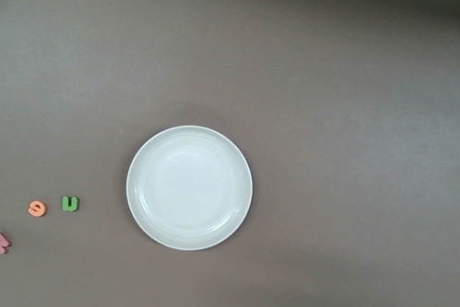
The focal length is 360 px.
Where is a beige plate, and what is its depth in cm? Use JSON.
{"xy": [190, 188], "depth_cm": 58.6}
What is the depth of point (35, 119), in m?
0.575
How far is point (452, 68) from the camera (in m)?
0.575
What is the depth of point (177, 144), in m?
0.573
